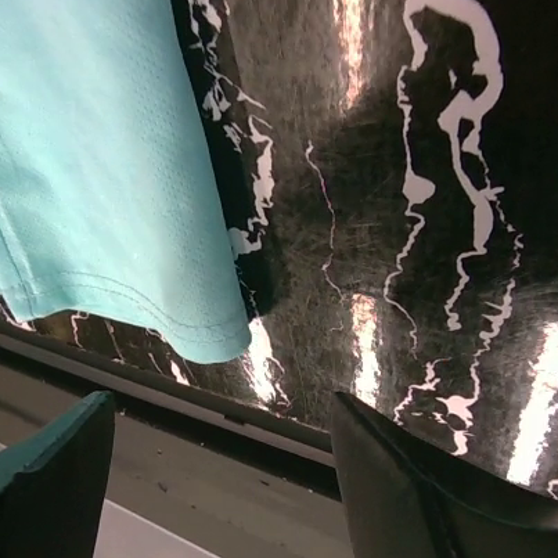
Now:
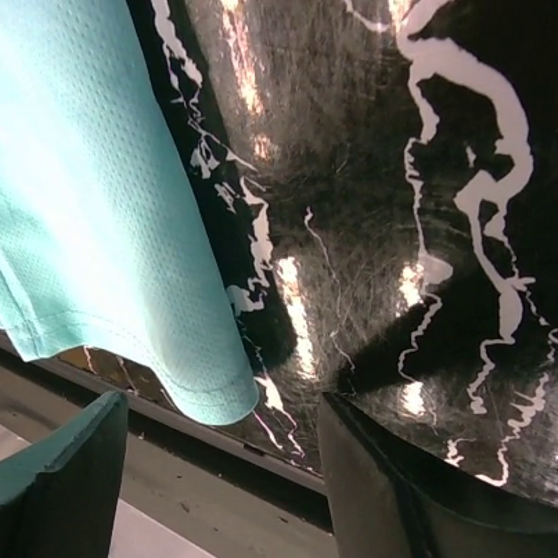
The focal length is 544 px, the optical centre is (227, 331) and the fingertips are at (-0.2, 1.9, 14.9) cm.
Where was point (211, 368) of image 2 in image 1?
[213, 303]
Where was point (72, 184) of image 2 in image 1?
[89, 130]
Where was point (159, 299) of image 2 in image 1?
[171, 231]
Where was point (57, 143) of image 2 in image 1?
[79, 88]
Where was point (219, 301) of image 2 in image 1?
[222, 239]
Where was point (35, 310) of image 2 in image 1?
[32, 270]
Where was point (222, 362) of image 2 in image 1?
[223, 297]
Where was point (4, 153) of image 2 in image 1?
[17, 107]
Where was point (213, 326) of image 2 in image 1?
[217, 260]
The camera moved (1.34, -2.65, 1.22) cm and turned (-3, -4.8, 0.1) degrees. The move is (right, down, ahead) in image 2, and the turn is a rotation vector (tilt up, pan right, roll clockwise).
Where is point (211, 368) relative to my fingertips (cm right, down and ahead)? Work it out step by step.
Match in image 1: (213, 303)
Lens distortion: small
With the camera's turn undone = (213, 303) rotated by (3, 4.8, -0.1) degrees = (259, 274)
Shift in y = 274 - 368 = -94 px
Pixels from centre = 274 - 331 = -57 px
Depth = (focal length × move down - pixels from centre × move ahead) / shift = (544 × (-2.65) - (-57) × 1.22) / (-94) = (-1441.6 - (-69.54)) / (-94) = -1372.06 / (-94) = 14.6 cm
Right of the camera = (x - centre x) × depth / focal length = (211 - 227) × 14.6 / 544 = -0.4 cm
Down from the camera = (y - centre y) × depth / focal length = (368 - 331) × 14.6 / 544 = 1.0 cm
From the fingertips = (right, down, depth) - fingertips = (-0.4, 1.0, 14.6) - (-0.2, 1.9, 14.9) = (-0.2, -0.9, -0.3) cm
Would the fingertips close on that exact spot? maybe
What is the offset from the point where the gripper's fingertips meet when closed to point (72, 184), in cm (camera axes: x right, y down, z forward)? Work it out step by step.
Match in image 1: (89, 130)
Lens distortion: small
With the camera's turn undone = (89, 130) rotated by (3, 4.8, -0.1) degrees = (134, 101)
Shift in y = 101 - 184 = -83 px
Pixels from centre = 101 - 331 = -230 px
Depth = (focal length × move down - pixels from centre × move ahead) / shift = (544 × (-2.65) - (-230) × 1.22) / (-83) = (-1441.6 - (-280.6)) / (-83) = -1161 / (-83) = 14.0 cm
Right of the camera = (x - centre x) × depth / focal length = (72 - 227) × 14.0 / 544 = -4.0 cm
Down from the camera = (y - centre y) × depth / focal length = (184 - 331) × 14.0 / 544 = -3.8 cm
From the fingertips = (right, down, depth) - fingertips = (-4.0, -3.8, 14.0) - (-0.2, 1.9, 14.9) = (-3.8, -5.7, -0.9) cm
Would the fingertips close on that exact spot? no
